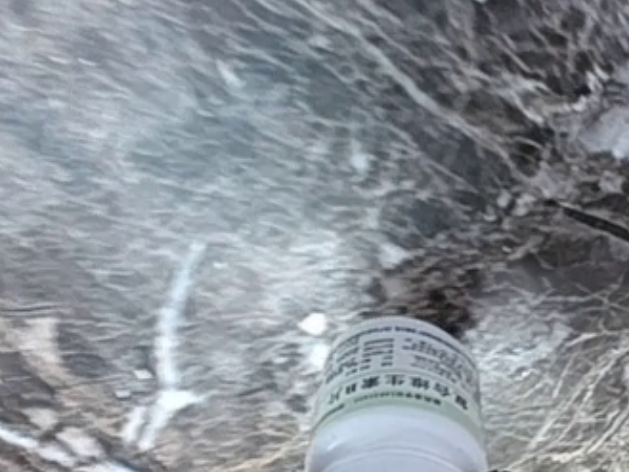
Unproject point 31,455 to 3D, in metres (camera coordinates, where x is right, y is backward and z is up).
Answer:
(-0.090, -0.189, -0.070)

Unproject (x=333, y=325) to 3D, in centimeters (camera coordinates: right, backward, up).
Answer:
(0.4, -14.4, -2.0)

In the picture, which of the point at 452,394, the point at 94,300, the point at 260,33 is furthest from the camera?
the point at 94,300

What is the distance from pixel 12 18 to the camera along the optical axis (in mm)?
138

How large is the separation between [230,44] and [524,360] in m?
0.09

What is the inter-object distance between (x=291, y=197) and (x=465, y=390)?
0.178 feet

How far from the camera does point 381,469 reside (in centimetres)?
8.6

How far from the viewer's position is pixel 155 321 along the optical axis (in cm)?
15.6

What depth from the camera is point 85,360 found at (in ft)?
0.55

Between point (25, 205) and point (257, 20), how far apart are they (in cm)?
7.7

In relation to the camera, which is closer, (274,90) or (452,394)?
(452,394)

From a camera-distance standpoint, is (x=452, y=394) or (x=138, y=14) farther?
(x=138, y=14)

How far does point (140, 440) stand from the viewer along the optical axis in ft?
0.56

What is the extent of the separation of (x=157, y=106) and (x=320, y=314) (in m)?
0.06

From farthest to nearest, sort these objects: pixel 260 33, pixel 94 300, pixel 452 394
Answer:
pixel 94 300, pixel 260 33, pixel 452 394

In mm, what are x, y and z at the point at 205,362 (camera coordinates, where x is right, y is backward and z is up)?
(-27, -157, -31)

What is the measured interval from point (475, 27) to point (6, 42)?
0.11 metres

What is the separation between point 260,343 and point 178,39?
0.230 feet

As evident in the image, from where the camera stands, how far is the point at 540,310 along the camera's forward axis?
0.431ft

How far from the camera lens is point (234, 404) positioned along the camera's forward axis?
159 millimetres

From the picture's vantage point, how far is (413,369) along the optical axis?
10.4cm

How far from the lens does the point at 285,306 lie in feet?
0.48
